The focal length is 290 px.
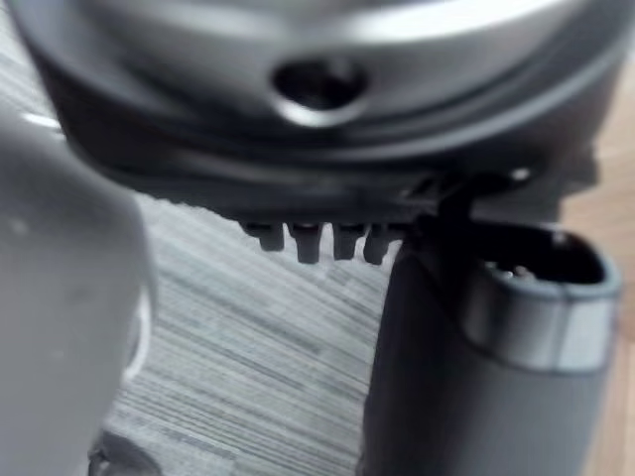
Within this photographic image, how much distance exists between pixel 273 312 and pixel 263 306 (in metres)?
0.021

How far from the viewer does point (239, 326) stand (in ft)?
1.689

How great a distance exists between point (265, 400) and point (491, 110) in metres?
0.563

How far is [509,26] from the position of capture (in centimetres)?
3.9

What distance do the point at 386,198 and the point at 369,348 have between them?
0.597 metres

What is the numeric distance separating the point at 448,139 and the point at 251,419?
0.567 m

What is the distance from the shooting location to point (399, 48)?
0.123 ft

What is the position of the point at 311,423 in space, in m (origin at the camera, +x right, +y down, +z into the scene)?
(-0.037, 0.306, 0.541)

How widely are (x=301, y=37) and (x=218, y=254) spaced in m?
0.520

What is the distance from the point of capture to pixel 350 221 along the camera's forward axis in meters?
0.062

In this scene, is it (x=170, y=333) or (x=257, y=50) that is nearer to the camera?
(x=257, y=50)

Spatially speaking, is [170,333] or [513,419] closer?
[513,419]

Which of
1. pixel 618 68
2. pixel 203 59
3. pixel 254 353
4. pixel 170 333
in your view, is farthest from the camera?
pixel 254 353

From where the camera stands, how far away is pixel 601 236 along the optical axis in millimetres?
589

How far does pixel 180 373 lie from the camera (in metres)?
0.471

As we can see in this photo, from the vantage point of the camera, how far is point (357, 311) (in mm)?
610

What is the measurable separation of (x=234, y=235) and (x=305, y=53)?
1.723 ft

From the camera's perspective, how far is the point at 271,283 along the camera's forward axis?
54.8 centimetres

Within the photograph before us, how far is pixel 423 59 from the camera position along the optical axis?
0.039 meters

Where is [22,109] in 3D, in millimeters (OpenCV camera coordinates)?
(-458, -220, 422)

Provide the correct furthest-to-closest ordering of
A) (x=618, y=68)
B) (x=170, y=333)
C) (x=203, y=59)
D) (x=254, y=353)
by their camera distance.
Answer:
(x=254, y=353), (x=170, y=333), (x=618, y=68), (x=203, y=59)

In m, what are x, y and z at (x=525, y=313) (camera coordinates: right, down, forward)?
(0.026, 0.008, 0.040)

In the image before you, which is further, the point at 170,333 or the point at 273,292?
the point at 273,292
